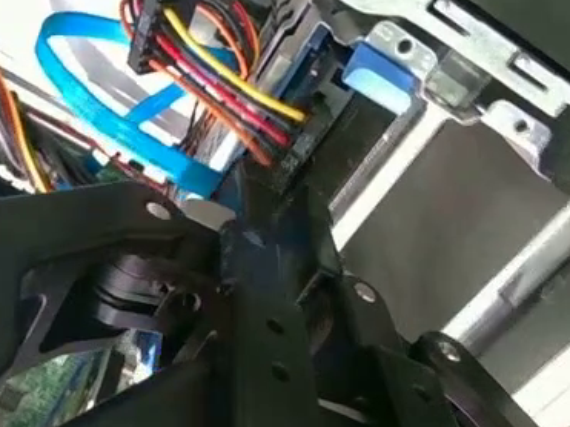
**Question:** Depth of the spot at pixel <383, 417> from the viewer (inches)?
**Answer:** The spot at pixel <383, 417> sits about 3.7 inches away.

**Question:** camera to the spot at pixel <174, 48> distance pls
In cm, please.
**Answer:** I'd estimate 15.5 centimeters.

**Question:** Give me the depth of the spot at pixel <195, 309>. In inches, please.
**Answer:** Its depth is about 4.4 inches.

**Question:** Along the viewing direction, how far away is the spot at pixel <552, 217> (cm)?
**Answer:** It's 16.1 centimeters away.

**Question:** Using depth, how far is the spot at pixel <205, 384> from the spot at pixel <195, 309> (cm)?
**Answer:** Looks like 2.7 centimeters.

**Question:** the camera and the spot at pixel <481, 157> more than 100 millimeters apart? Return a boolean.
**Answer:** true

